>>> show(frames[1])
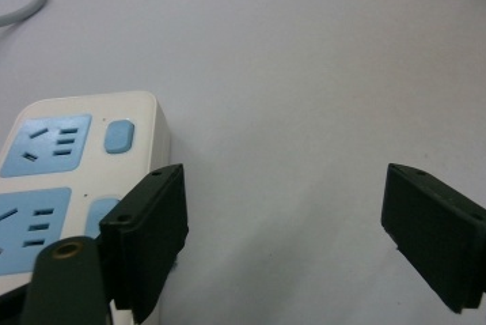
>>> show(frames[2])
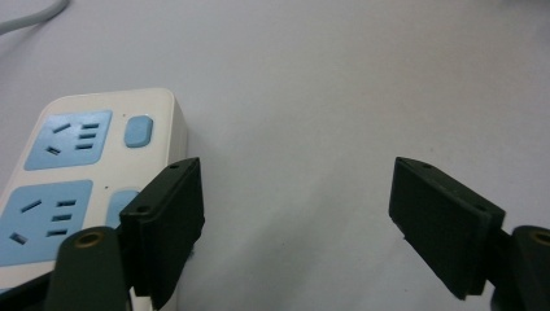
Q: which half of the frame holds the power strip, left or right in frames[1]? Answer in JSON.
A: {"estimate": "left"}
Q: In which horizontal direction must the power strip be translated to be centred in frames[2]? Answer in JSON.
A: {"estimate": "right"}
